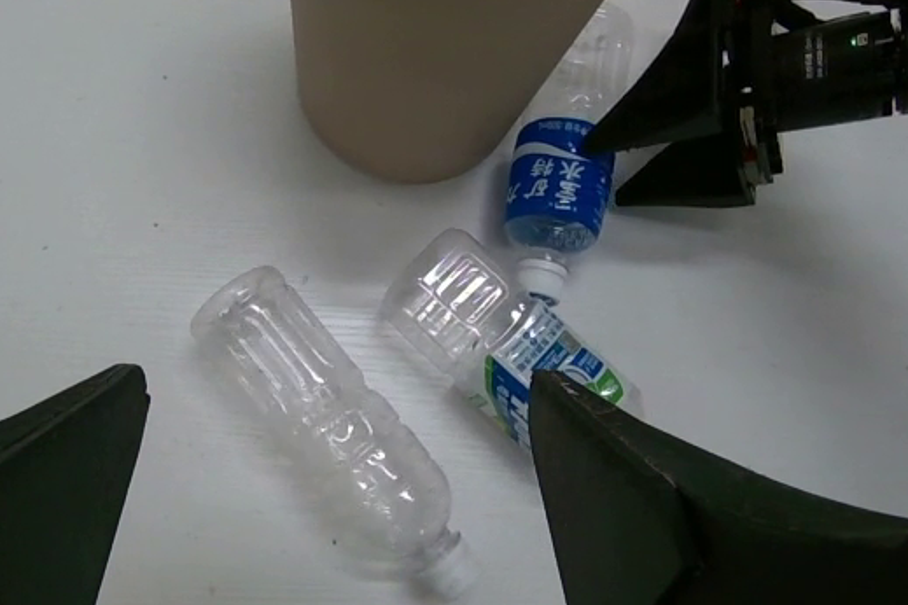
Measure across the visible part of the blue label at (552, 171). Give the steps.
True span ≈ 6.2 cm
Edges: (513, 166), (611, 180)
Span in pixels = √((611 - 513)² + (180 - 166)²) = 99 px
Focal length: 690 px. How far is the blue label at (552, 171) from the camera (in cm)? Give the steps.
Depth = focal length × true span / span in pixels = 690 × 6.2 / 99 = 43.2 cm
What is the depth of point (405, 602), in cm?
39.7
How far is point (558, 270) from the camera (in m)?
0.43
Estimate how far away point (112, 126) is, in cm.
46.5
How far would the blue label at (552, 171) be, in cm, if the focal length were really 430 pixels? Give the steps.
Depth = focal length × true span / span in pixels = 430 × 6.2 / 99 = 26.9 cm
